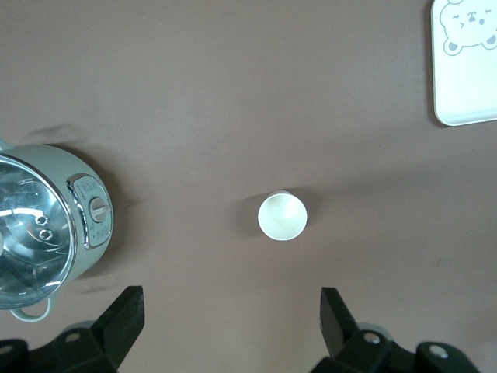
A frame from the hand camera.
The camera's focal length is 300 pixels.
- For alignment with the cup at (282, 217), what lateral step should the arm take?
[1] 7 cm left [2] 7 cm right
- 2
- What's the approach-axis offset to the cup at (282, 217) from the fingertips?
[1] 18 cm [2] 37 cm
- 2
